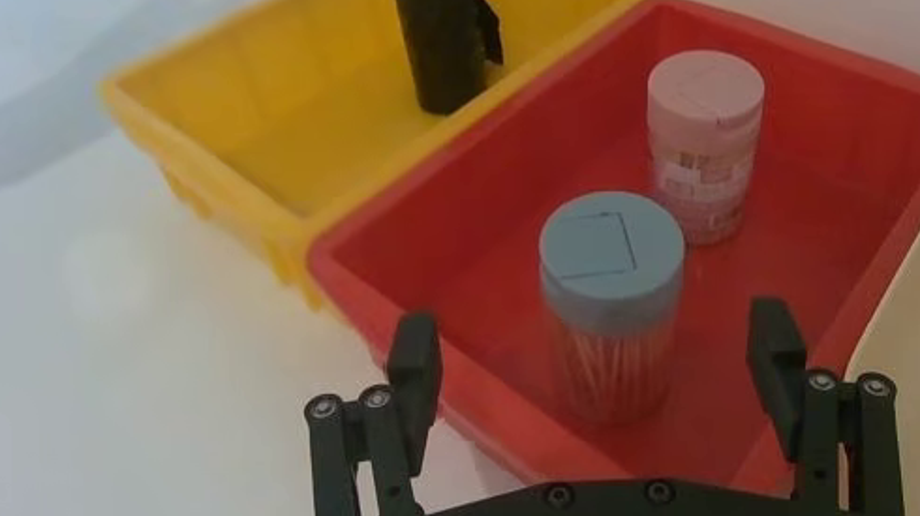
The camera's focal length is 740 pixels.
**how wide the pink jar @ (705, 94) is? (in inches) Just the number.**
1.7

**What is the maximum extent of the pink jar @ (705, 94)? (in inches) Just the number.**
3.5

